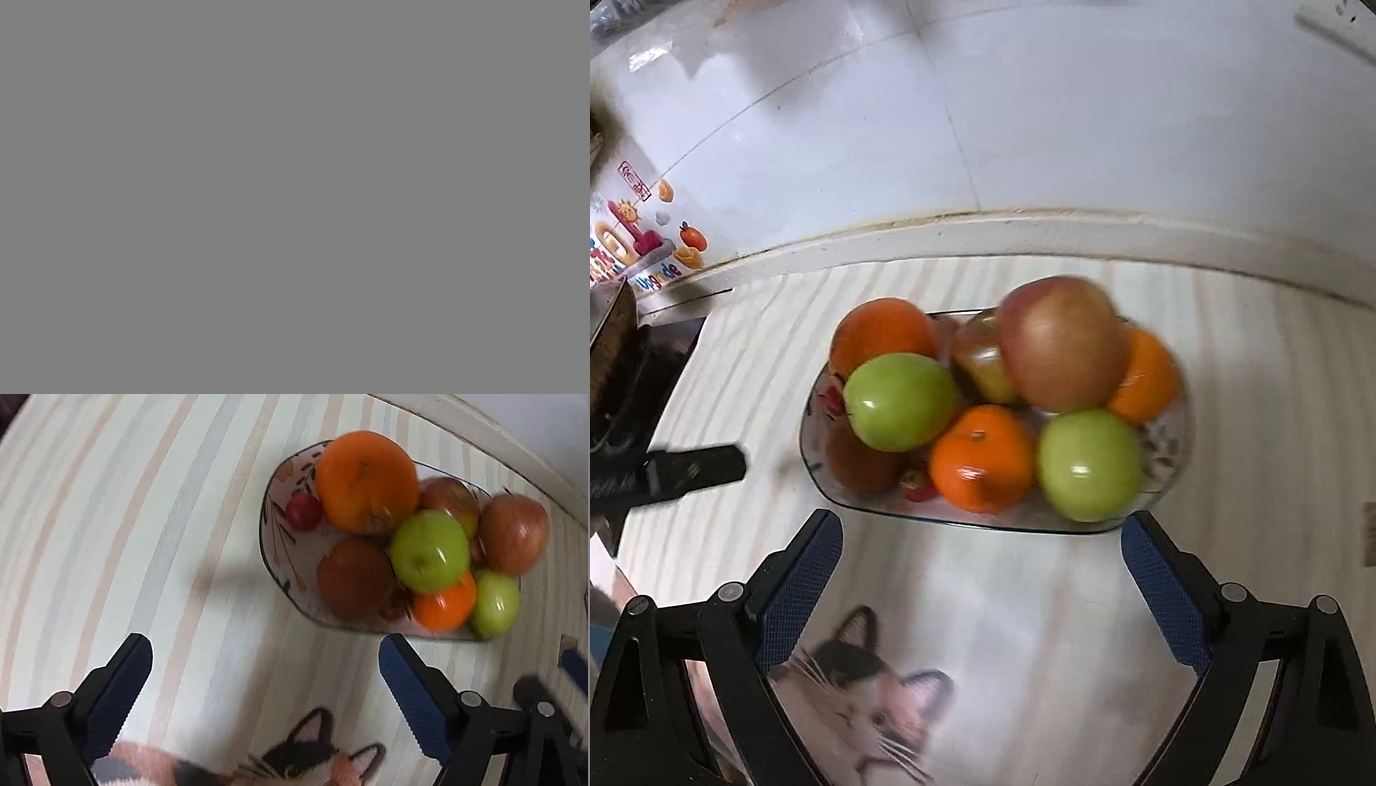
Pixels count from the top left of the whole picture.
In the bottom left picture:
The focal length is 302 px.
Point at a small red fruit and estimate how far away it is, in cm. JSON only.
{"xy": [304, 511], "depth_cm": 21.8}
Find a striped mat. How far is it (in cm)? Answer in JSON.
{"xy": [105, 493], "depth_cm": 23.9}
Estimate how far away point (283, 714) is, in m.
0.208
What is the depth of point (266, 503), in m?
0.219
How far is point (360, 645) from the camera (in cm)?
22.7
